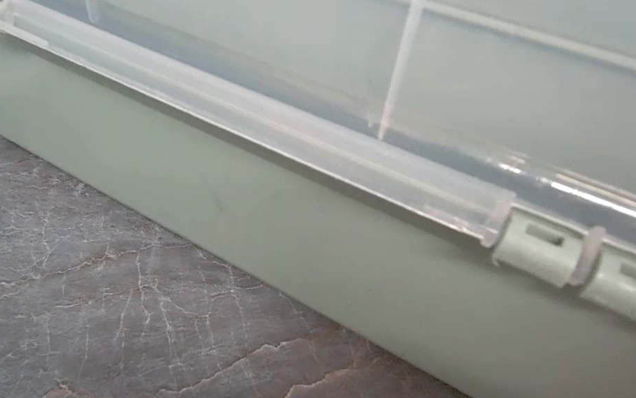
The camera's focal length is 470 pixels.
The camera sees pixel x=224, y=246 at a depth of 22.4 cm.
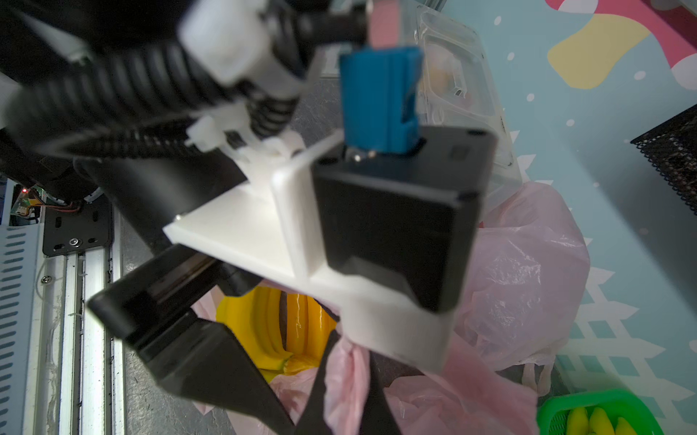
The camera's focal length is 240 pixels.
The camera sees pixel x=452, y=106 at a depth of 40.2 cm.
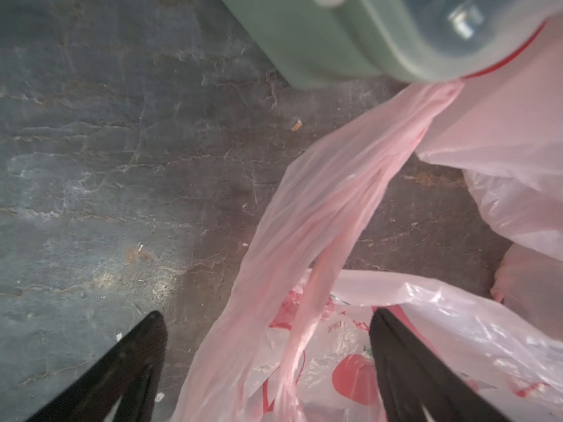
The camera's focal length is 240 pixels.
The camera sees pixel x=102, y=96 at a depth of 12.8 cm.
